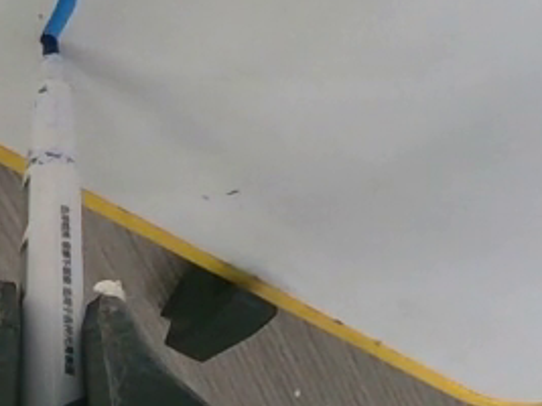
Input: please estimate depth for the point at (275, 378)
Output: About 271 millimetres
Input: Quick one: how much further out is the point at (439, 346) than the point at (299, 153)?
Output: About 57 millimetres
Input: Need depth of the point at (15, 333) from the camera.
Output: About 117 millimetres
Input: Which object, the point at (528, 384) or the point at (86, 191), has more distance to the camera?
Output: The point at (528, 384)
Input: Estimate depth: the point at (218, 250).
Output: About 224 millimetres
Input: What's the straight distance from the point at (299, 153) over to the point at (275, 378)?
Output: About 107 millimetres
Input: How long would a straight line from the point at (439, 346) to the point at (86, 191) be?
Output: About 100 millimetres
